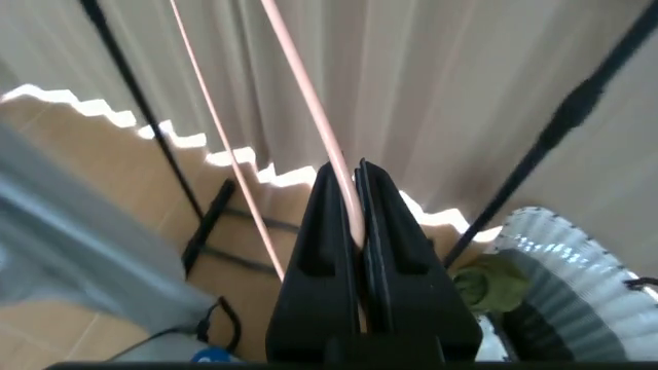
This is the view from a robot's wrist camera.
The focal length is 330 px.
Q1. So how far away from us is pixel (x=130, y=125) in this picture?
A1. Approximately 128.5 cm

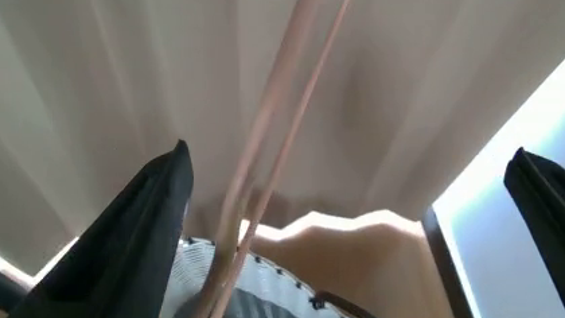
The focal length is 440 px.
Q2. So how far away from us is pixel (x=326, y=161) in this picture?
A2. Approximately 96.6 cm

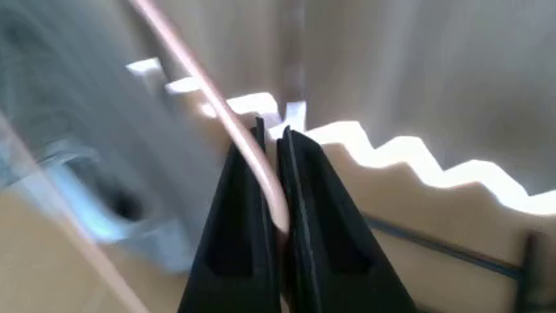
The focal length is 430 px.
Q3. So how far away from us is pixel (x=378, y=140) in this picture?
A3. Approximately 109.9 cm

